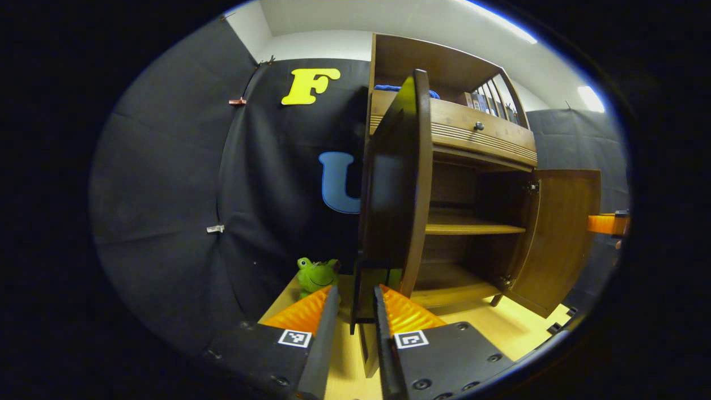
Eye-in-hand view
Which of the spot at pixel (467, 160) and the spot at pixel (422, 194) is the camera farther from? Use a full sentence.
When the spot at pixel (467, 160) and the spot at pixel (422, 194) are compared by camera distance, the farther is the spot at pixel (467, 160).
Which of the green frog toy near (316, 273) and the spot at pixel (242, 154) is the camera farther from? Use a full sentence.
When the green frog toy near (316, 273) and the spot at pixel (242, 154) are compared by camera distance, the farther is the spot at pixel (242, 154).
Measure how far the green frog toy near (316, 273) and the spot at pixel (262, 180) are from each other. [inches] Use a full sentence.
From the green frog toy near (316, 273) to the spot at pixel (262, 180) it is 21.9 in.
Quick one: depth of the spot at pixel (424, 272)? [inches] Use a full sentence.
The estimated depth of the spot at pixel (424, 272) from the camera is 27.6 in.
